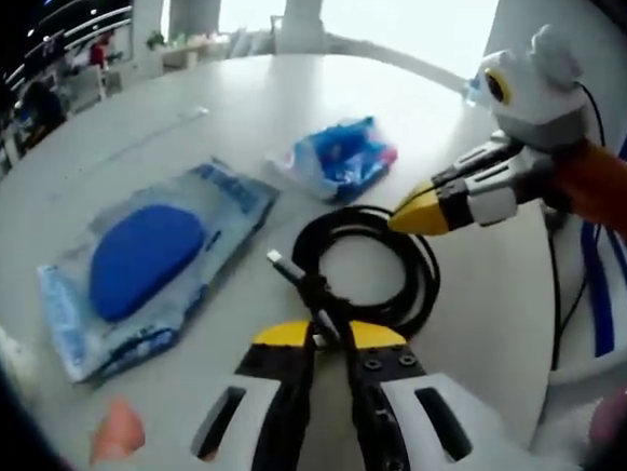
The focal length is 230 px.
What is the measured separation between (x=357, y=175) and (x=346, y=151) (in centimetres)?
3.7

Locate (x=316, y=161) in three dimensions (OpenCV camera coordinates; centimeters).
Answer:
(0.2, -6.3, 18.9)

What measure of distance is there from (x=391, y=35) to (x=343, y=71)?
62.59 inches

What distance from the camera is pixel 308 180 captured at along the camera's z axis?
0.672ft

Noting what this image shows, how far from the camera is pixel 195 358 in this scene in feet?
0.354

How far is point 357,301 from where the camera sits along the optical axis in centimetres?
14.6

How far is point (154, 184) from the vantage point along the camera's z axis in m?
0.194

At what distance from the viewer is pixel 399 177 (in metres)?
0.250

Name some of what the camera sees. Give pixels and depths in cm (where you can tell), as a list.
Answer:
- small orange scrap (117, 438)
- coiled black cable (410, 280)
- white round table (243, 102): 35.6 cm
- blue packet (340, 156): 22.6 cm
- thin cord (556, 296)

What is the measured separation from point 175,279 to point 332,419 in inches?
5.11

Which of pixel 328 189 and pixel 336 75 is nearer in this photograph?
pixel 328 189

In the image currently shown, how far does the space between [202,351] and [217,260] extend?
0.192 ft

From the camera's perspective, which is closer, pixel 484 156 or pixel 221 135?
pixel 484 156

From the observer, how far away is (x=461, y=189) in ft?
0.398

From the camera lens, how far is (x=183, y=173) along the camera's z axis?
19.2 cm

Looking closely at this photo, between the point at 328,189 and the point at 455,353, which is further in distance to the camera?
the point at 328,189

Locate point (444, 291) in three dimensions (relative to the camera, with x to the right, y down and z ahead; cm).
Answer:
(10.2, 4.5, 15.7)

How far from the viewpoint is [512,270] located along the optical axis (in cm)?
17.6
